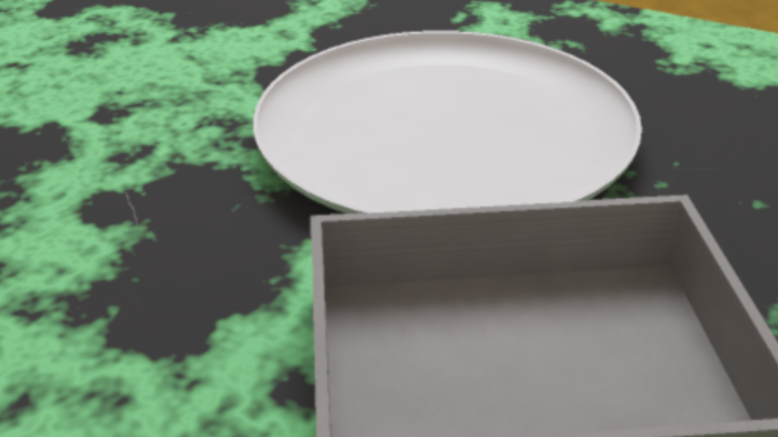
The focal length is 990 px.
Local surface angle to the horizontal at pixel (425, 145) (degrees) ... 0
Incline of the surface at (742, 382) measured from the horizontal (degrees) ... 89
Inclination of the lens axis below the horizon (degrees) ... 35
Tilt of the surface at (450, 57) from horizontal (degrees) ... 20
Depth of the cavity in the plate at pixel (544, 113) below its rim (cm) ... 0.9
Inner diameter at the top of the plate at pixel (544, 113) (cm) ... 14.1
